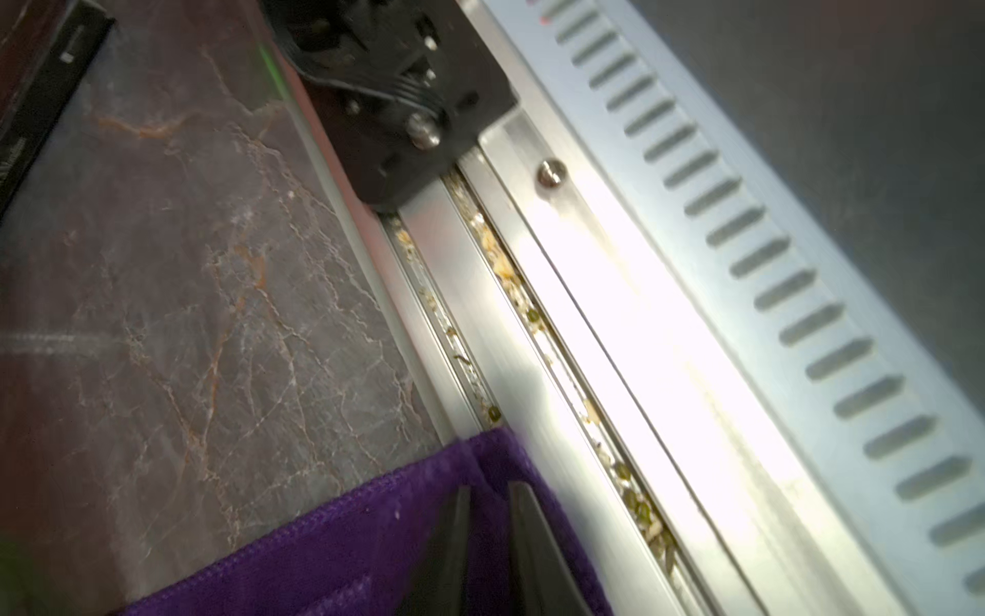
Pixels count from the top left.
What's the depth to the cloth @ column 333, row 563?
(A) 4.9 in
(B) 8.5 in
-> (A)
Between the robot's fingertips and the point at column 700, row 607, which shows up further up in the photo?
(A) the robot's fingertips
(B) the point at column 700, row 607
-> (A)
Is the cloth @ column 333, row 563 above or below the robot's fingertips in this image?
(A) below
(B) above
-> (A)
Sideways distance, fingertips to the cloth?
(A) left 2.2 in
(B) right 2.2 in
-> (A)
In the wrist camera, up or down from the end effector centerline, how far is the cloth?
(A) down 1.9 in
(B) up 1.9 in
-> (A)
